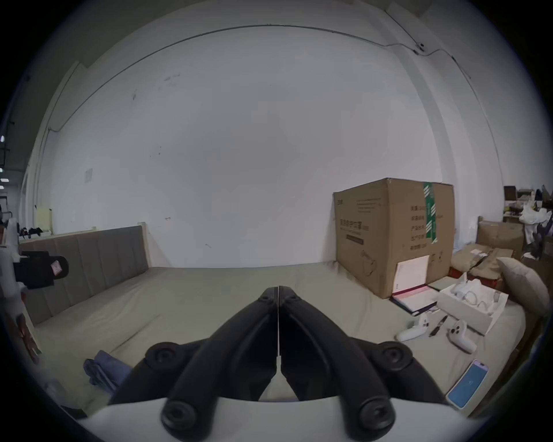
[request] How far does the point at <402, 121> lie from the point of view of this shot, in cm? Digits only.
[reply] 107.7
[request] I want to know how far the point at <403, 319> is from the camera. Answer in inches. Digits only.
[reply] 14.8
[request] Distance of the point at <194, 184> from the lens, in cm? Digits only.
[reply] 108.6
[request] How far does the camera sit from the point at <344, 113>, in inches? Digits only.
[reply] 42.6
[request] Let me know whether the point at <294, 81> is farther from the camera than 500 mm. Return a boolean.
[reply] true
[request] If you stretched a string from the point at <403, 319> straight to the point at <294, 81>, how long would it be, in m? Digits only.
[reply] 1.701
